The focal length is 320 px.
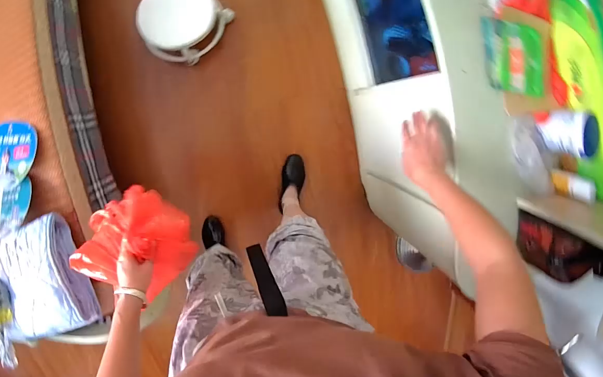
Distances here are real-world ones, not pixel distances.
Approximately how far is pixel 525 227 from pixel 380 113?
1.769 feet

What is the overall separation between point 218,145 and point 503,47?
3.265ft

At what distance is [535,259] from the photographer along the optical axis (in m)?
0.587

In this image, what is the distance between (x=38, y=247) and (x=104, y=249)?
9.93 inches

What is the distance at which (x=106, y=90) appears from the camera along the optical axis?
1.133 m

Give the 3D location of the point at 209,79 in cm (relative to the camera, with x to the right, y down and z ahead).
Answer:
(-33.1, -41.9, 112.0)

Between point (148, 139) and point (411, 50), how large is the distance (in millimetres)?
1031

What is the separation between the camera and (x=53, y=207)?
2.142 ft

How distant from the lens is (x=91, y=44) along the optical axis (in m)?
1.097

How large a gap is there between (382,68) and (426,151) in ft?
1.749

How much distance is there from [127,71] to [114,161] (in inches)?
15.63

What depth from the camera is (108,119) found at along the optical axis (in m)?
1.171

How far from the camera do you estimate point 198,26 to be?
2.922ft

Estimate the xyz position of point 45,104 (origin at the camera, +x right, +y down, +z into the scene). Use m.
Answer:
(-0.661, -0.250, 0.623)

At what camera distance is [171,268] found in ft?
1.843

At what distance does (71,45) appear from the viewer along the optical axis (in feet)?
2.523

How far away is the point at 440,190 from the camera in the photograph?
47.5cm

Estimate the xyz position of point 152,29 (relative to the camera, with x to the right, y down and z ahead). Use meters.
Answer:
(-0.464, -0.543, 0.875)
